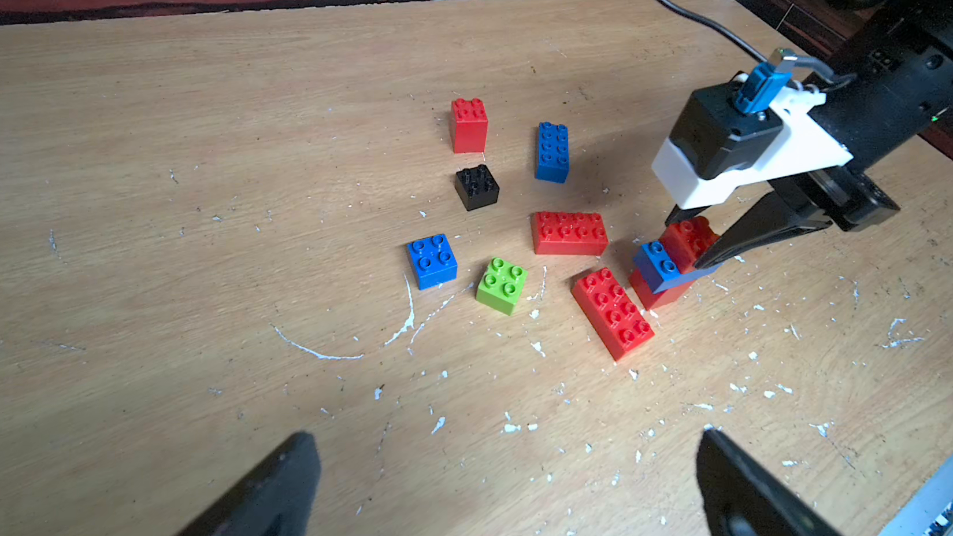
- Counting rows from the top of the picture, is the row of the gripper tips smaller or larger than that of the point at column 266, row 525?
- smaller
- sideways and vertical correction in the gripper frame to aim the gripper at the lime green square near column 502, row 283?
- right by 1 cm and down by 9 cm
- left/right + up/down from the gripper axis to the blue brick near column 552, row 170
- right by 6 cm and down by 4 cm
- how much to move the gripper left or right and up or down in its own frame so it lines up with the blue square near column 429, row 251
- left by 5 cm and down by 7 cm
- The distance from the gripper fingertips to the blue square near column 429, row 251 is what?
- 22 cm
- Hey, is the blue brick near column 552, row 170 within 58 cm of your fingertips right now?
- yes
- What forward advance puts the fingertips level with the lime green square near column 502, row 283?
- 19 cm
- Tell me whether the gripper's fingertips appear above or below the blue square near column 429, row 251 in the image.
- below
